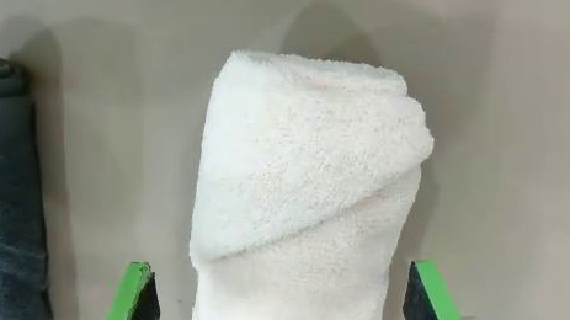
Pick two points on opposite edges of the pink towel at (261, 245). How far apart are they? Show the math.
Real size ≈ 6.6 cm
Endpoints: (191, 237), (390, 261)
Size in pixels = √((390 − 191)² + (261 − 237)²) = 200 px
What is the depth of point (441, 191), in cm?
18.0
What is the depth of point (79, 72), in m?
0.21
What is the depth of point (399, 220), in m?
0.14
